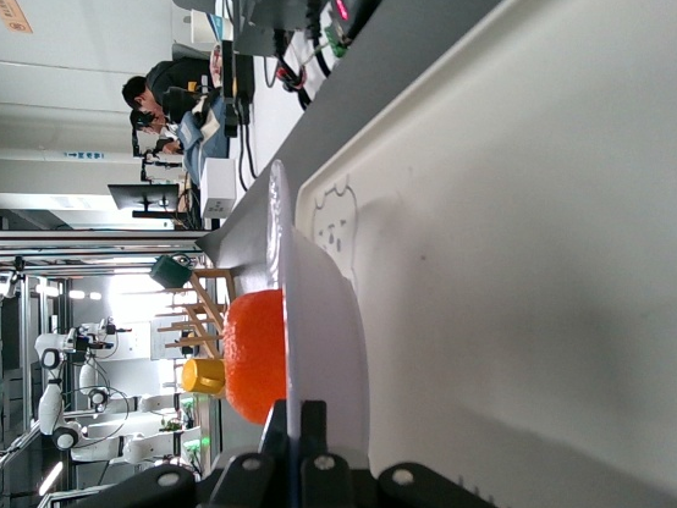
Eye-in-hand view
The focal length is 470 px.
The tray at [513, 280]: less than 30 centimetres from camera? Return a boolean.

True

How far would I have to move to get from the tray at [513, 280] to the orange at [257, 354] in a straight line in cm? Leave out the unit.

10.9

What is the distance between the surface at [312, 392] and the plate at [320, 327], measured point to point in cm? Leave out the unit.

2.4

Measured from the camera, is the surface at [362, 148] farther than the orange at [257, 354]? Return a boolean.

True

